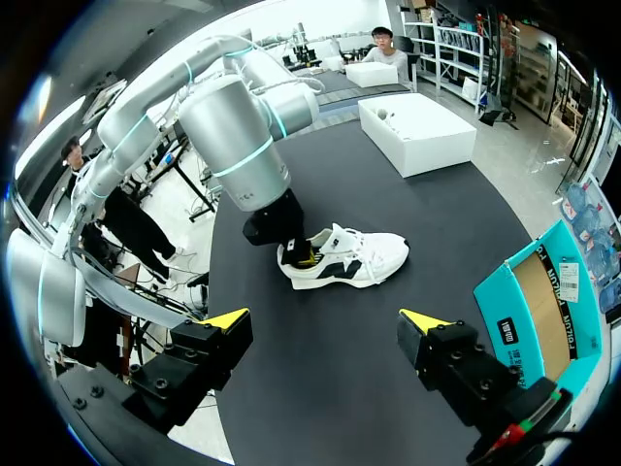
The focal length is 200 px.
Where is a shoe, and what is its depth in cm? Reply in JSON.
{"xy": [359, 259], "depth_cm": 41.8}
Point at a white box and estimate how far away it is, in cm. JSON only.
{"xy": [425, 141], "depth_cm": 48.3}
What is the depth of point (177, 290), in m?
1.556
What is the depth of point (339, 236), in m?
0.430
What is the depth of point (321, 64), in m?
2.408
